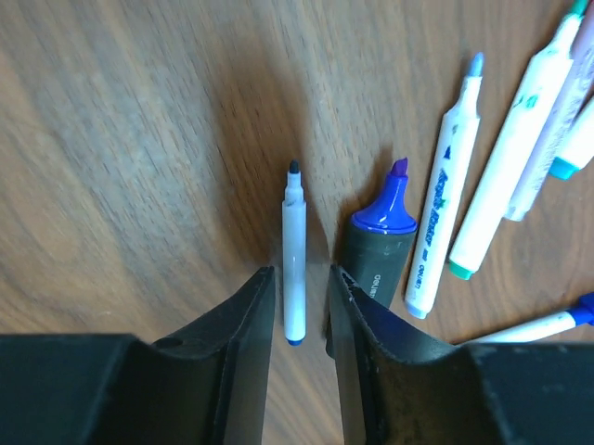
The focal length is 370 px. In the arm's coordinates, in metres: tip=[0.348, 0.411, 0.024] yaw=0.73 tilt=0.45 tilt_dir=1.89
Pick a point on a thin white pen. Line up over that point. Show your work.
Thin white pen: at (294, 260)
Spot straight below the gripper: (300, 270)
Offset right in the picture ≈ -0.002 m
Offset up in the picture ≈ 0.006 m
Picture right, in the arm's axes = (cos(yaw), sin(yaw)) = (cos(0.73), sin(0.73)) = (0.745, 0.667)
Picture up, in the arm's axes = (-sin(yaw), cos(yaw)) = (-0.667, 0.745)
Move = offset right × picture right + offset up × picture up = -0.002 × (0.745, 0.667) + 0.006 × (-0.667, 0.745) = (-0.005, 0.003) m
Target = tip + move = (0.348, 0.411) + (-0.005, 0.003) = (0.343, 0.414) m
Length of the move = √((-0.005)² + 0.003²) = 0.006 m
Lined up before the move (within 0.02 m)? 0.006 < 0.02, so yes
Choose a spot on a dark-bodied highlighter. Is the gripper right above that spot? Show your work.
Dark-bodied highlighter: at (376, 255)
Spot straight below the gripper: (300, 270)
Offset right in the picture ≈ 0.028 m
Offset up in the picture ≈ 0.011 m
Picture right, in the arm's axes = (cos(yaw), sin(yaw)) = (cos(0.73), sin(0.73)) = (0.745, 0.667)
Picture up, in the arm's axes = (-sin(yaw), cos(yaw)) = (-0.667, 0.745)
Move = offset right × picture right + offset up × picture up = 0.028 × (0.745, 0.667) + 0.011 × (-0.667, 0.745) = (0.014, 0.027) m
Target = tip + move = (0.348, 0.411) + (0.014, 0.027) = (0.362, 0.438) m
Length of the move = √(0.014² + 0.027²) = 0.030 m
Lined up (within 0.02 m)? 0.030 ≥ 0.02, so no
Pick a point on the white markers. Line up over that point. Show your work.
White markers: at (445, 213)
Spot straight below the gripper: (300, 270)
Offset right in the picture ≈ 0.058 m
Offset up in the picture ≈ 0.023 m
Picture right, in the arm's axes = (cos(yaw), sin(yaw)) = (cos(0.73), sin(0.73)) = (0.745, 0.667)
Picture up, in the arm's axes = (-sin(yaw), cos(yaw)) = (-0.667, 0.745)
Move = offset right × picture right + offset up × picture up = 0.058 × (0.745, 0.667) + 0.023 × (-0.667, 0.745) = (0.028, 0.056) m
Target = tip + move = (0.348, 0.411) + (0.028, 0.056) = (0.376, 0.467) m
Length of the move = √(0.028² + 0.056²) = 0.063 m
Lined up before the move (within 0.02 m)? 0.063 ≥ 0.02, so no
